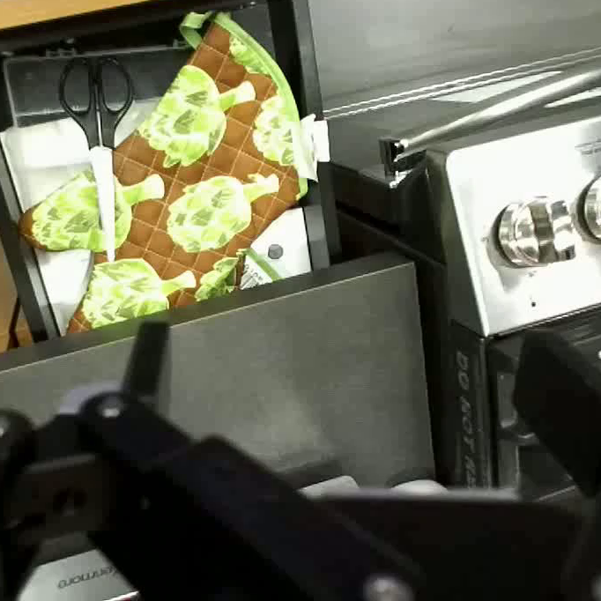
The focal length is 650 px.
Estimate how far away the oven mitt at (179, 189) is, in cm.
52.7
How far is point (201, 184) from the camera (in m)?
0.527
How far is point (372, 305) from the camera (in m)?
0.509
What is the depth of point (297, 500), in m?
0.086
